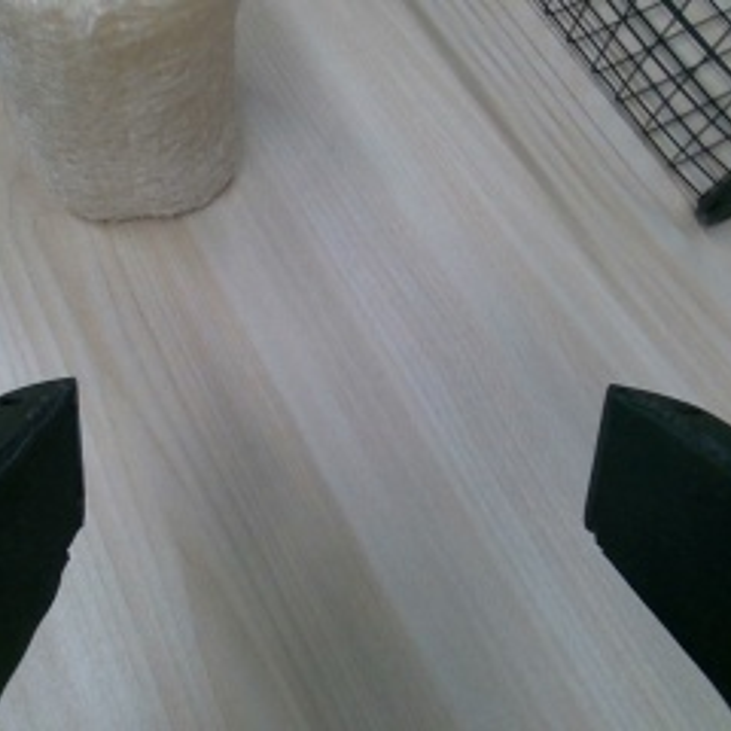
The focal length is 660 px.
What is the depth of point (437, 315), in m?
0.184
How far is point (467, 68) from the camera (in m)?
0.209
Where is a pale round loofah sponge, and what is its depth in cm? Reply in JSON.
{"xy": [117, 68], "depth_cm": 14.0}
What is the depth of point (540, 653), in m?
0.158
